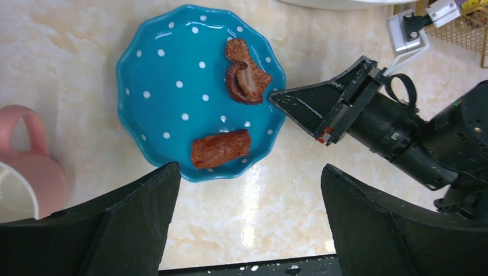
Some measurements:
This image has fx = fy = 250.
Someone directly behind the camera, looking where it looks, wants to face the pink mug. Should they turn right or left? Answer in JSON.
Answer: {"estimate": "left"}
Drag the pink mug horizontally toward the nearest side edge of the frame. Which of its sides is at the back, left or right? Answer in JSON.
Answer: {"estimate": "right"}
